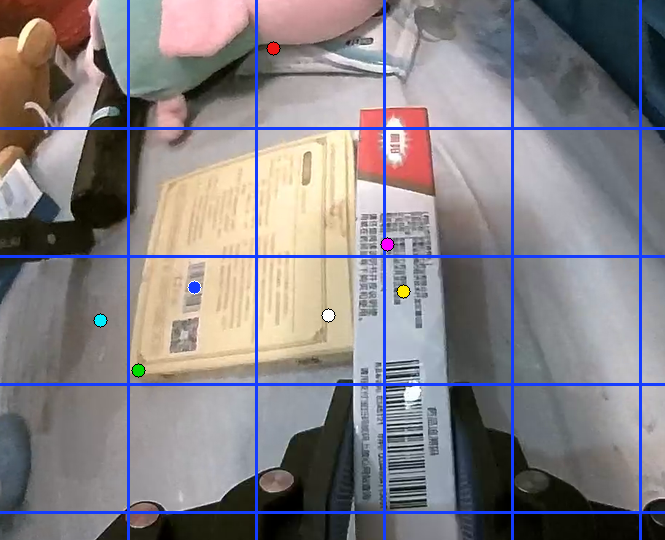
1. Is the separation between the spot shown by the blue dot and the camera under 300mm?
Yes
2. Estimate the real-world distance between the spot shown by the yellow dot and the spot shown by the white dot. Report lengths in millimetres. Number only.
48
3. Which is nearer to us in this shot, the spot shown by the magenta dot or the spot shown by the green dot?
spot shown by the magenta dot
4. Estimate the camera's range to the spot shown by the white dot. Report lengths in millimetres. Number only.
156
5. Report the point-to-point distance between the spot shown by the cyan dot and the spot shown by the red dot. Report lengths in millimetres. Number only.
169
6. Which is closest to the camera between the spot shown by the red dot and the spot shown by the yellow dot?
spot shown by the yellow dot
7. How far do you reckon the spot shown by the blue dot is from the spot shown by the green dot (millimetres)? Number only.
44
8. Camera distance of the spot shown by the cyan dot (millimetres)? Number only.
208
